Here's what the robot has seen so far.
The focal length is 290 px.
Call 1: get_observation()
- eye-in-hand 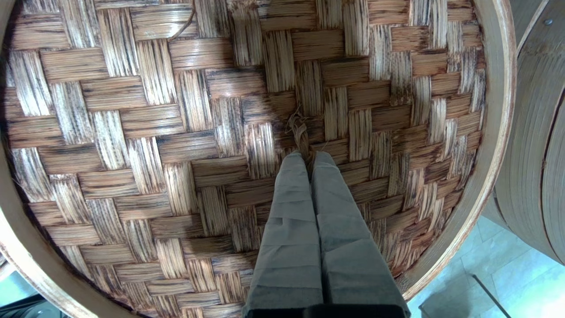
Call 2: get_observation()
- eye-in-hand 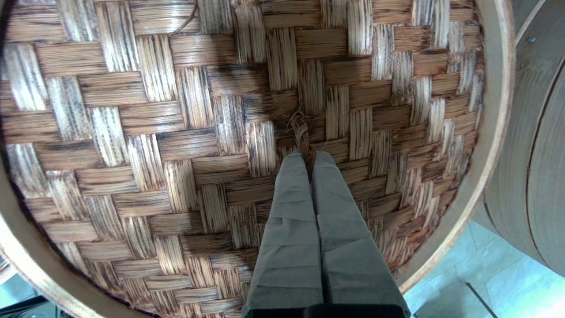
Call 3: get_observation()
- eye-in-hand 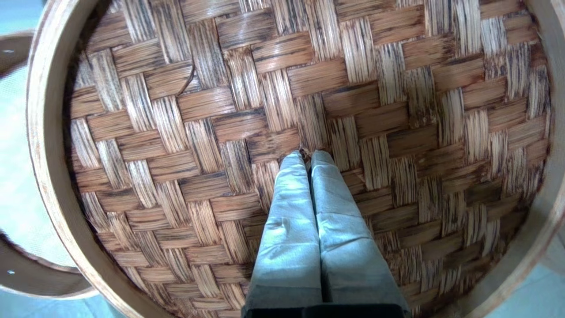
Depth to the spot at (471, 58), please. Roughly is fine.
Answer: About 149 millimetres.
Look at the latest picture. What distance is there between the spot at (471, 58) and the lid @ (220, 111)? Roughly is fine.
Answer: About 137 millimetres.
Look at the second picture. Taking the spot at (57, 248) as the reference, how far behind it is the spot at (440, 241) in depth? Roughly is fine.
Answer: About 52 millimetres.
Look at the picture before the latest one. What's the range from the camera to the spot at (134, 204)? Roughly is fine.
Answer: About 130 millimetres.
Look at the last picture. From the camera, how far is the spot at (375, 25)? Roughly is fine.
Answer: About 144 millimetres.
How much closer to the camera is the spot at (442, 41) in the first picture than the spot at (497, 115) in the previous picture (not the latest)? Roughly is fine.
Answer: 23 millimetres.
